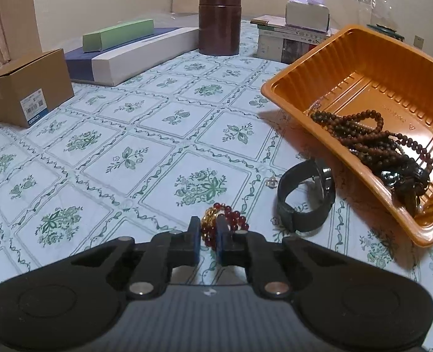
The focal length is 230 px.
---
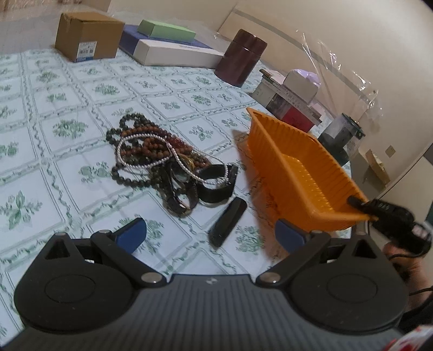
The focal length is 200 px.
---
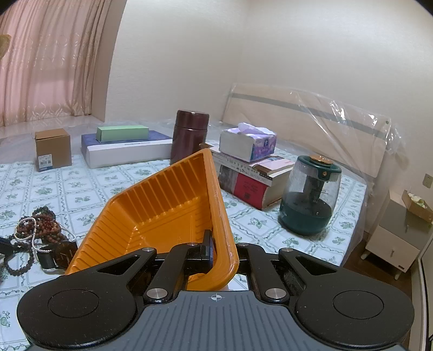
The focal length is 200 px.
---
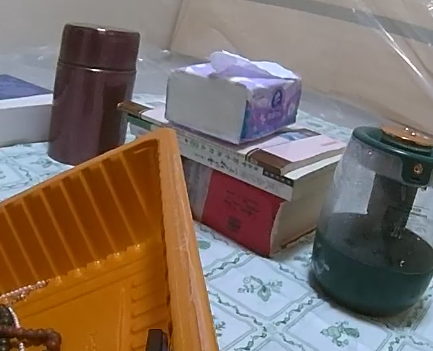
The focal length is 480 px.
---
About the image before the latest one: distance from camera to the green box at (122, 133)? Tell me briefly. 649 millimetres or so.
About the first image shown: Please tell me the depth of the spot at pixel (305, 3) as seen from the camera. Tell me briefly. Around 366 millimetres.
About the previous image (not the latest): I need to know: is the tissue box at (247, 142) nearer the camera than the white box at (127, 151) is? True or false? true
